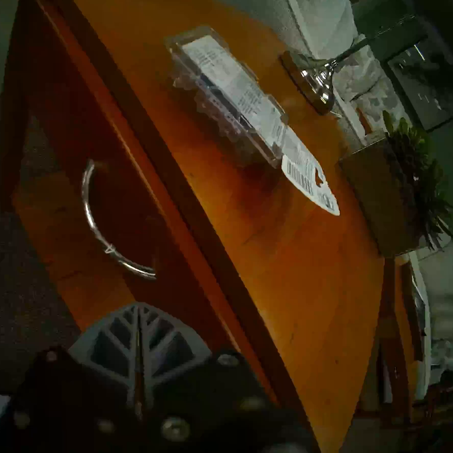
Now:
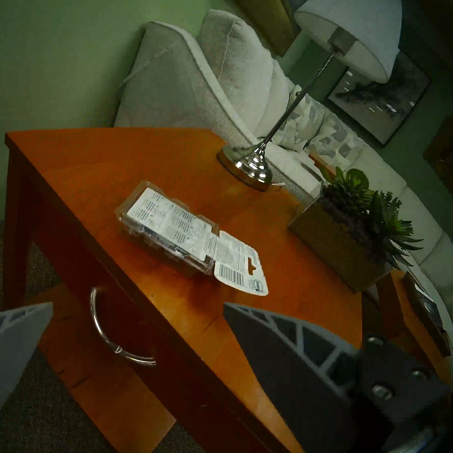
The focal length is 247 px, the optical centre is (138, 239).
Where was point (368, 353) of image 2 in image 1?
on the gripper
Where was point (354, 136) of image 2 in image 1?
[402, 110]
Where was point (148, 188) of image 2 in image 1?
[210, 36]
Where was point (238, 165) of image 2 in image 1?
[303, 74]
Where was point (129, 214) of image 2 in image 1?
[184, 49]
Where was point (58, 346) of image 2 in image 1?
[50, 236]
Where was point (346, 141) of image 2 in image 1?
[394, 110]
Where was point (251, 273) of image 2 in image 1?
[319, 185]
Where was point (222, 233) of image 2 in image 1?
[289, 128]
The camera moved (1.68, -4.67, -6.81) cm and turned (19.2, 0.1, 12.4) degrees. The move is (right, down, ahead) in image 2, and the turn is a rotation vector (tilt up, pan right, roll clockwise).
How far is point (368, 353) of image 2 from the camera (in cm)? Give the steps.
Same point in image 1: it moves with the camera, so can't triangulate
Estimated depth ≈ 4.9 cm
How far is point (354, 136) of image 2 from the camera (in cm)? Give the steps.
Same point in image 1: (402, 110)
Lens distortion: too large to triangulate
Estimated depth ≈ 179.5 cm
